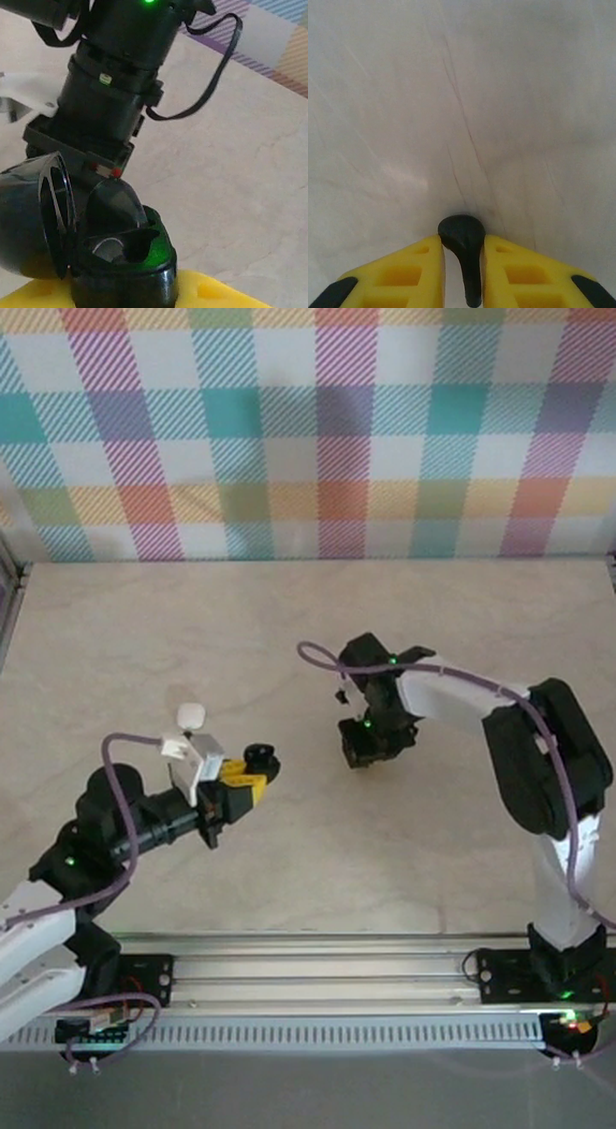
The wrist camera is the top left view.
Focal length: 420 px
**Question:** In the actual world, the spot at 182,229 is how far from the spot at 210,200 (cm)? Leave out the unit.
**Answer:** 5.5

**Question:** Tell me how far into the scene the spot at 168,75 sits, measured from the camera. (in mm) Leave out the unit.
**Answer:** 606

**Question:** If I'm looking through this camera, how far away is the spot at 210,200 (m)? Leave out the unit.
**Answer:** 0.424

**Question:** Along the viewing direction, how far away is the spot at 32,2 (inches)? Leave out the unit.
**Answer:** 9.1

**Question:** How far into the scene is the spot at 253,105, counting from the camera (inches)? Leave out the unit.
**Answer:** 24.1

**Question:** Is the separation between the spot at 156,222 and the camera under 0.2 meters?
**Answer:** Yes

